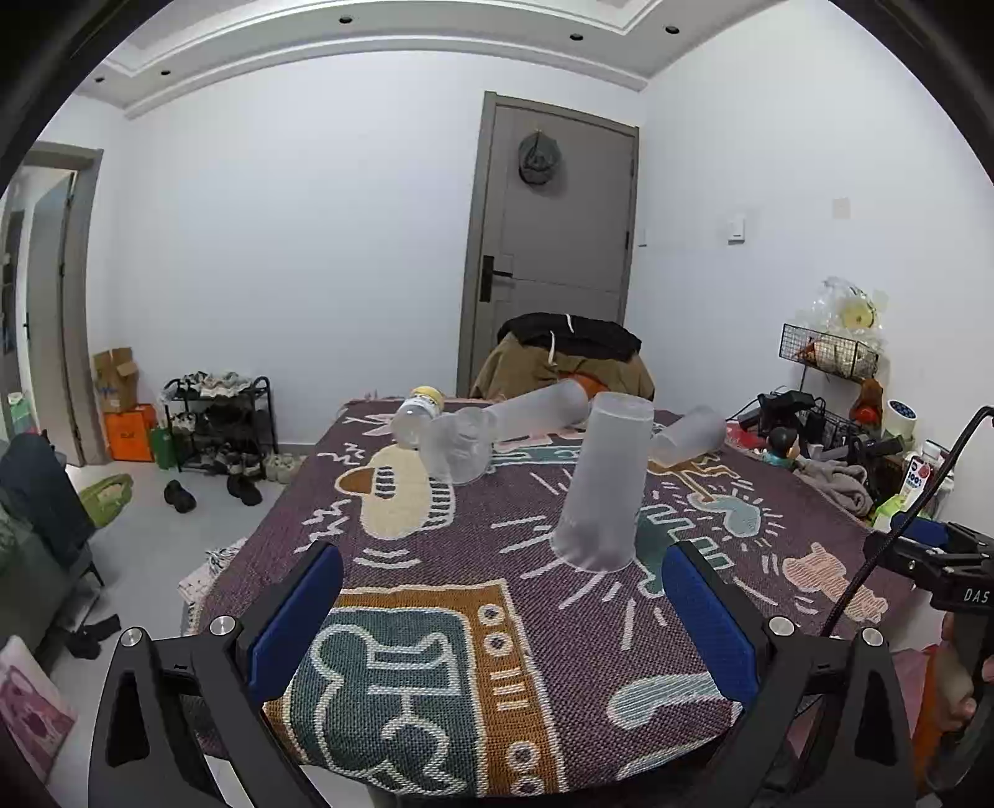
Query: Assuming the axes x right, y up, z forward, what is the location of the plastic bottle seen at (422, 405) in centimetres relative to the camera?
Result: (-11.2, 3.8, 54.9)
